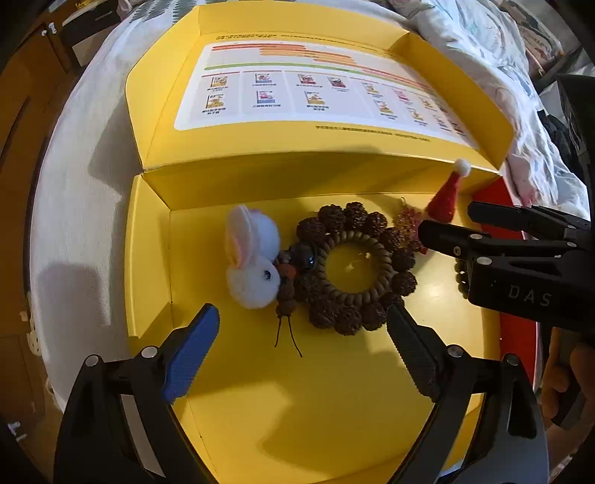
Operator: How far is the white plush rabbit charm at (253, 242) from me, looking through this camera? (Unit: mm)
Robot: 107 millimetres
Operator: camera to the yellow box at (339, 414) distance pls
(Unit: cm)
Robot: 13.5 centimetres
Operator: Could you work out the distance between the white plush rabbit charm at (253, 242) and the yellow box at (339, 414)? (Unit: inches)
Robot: 5.5 inches
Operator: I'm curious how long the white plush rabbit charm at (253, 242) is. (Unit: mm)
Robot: 55 millimetres
